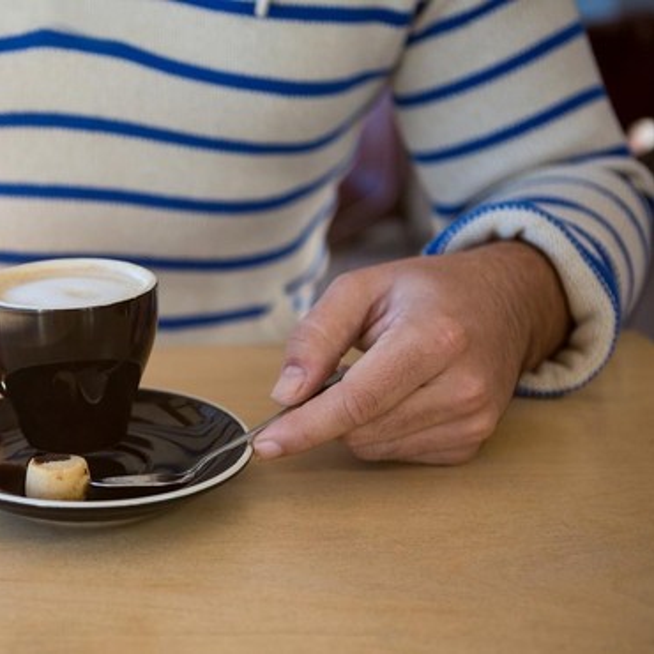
Find the distance between the saucer at (145, 446) and the camera. Report lengths in cm.
81
Which one is farther, camera-wise: the metal spoon at (205, 458) or the spot at pixel (175, 80)?
spot at pixel (175, 80)
What's the range from the camera to the coffee cup at (64, 347) in cm?
77
Say how far the metal spoon at (205, 458) is from the saucer at (145, 446). Report lengths in cm.
4
